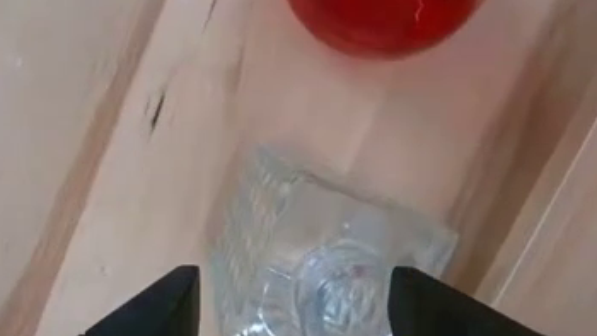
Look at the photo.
Prompt: the spot at (x=130, y=254) vs the spot at (x=341, y=33), which is further away
Response: The spot at (x=130, y=254)

Prompt: At what distance from the camera does the spot at (x=502, y=326) appear?
Response: About 79 mm

Prompt: Is the separation between the spot at (x=193, y=41) and the camera under 100 mm? Reply YES or NO.
Response: NO

Prompt: So how far away from us is the spot at (x=562, y=301) in this picture?
Response: About 195 mm

Prompt: distance camera the spot at (x=521, y=19)
Response: About 224 mm

Prompt: From this vantage point, how far off is the spot at (x=399, y=220)?
Response: About 149 mm

